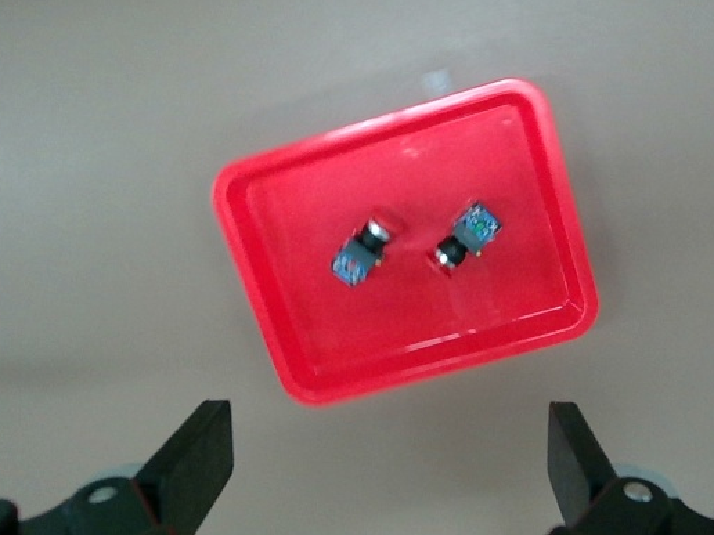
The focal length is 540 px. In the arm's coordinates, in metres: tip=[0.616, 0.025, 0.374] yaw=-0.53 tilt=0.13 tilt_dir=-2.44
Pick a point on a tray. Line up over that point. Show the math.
Tray: pixel (395, 123)
Going straight down, the gripper lands at: (432, 192)
Gap right in the picture ≈ -0.034 m
Gap up in the picture ≈ 0.069 m
Picture right, in the arm's axes = (cos(yaw), sin(yaw)) = (cos(-0.53), sin(-0.53)) = (0.863, -0.506)
Picture up, in the arm's axes = (-sin(yaw), cos(yaw)) = (0.506, 0.863)
Move = gap right × picture right + gap up × picture up = -0.034 × (0.863, -0.506) + 0.069 × (0.506, 0.863) = (0.006, 0.077) m
Target = tip + move = (0.616, 0.025) + (0.006, 0.077) = (0.622, 0.102) m
Distance to move = √(0.006² + 0.077²) = 0.077 m
Lined up to begin with (within 0.02 m)? 0.077 ≥ 0.02, so no
